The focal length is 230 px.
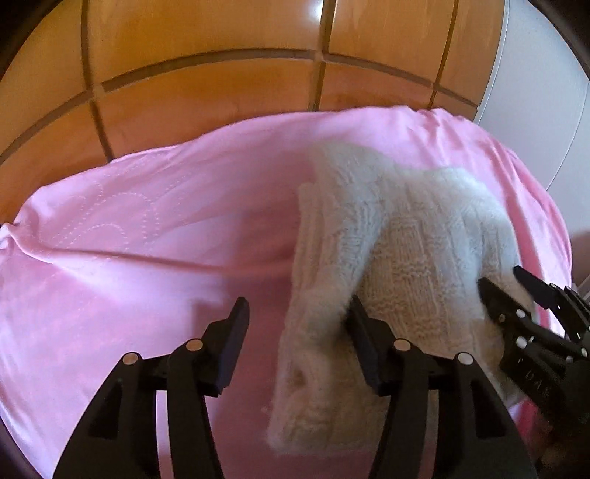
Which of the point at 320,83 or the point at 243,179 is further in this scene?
the point at 320,83

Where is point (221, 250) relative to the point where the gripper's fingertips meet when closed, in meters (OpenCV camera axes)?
(-0.059, -0.031, 0.041)

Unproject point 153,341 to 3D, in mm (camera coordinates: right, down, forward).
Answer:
(-97, 65, 123)

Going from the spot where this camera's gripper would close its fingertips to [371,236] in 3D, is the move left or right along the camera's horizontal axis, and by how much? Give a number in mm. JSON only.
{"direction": "right", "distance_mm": 41}

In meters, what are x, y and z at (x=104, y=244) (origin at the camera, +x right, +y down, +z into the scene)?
(-0.183, -0.001, 0.159)

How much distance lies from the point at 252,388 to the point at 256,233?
11.9 cm

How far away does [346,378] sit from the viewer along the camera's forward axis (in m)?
0.09

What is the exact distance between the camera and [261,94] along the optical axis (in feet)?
1.01

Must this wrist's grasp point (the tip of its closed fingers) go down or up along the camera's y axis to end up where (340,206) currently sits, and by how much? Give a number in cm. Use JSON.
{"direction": "up", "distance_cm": 5.7}

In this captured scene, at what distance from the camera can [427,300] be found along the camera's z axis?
99 millimetres

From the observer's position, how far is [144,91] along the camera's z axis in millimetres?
215

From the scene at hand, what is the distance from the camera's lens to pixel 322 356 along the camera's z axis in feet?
0.30

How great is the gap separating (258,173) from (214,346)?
0.20 meters

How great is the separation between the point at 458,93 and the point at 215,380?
33.33 inches

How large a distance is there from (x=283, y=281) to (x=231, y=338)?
0.08 m

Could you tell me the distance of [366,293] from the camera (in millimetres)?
109

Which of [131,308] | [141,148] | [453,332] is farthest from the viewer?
[141,148]

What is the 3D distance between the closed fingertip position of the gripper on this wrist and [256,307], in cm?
3.3

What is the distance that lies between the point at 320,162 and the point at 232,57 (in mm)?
265

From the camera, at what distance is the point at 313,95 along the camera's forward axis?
346 mm

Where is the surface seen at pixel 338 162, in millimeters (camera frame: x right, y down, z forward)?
(28, -55, 142)

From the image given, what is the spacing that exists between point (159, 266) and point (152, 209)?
0.08 metres

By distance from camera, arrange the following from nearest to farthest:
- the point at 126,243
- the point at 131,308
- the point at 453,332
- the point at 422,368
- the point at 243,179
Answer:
1. the point at 422,368
2. the point at 453,332
3. the point at 131,308
4. the point at 126,243
5. the point at 243,179

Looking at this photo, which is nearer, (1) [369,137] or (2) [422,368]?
(2) [422,368]

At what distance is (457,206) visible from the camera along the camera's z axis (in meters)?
0.14

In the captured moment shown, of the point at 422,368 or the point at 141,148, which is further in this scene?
the point at 141,148

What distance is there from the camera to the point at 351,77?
33.7 cm
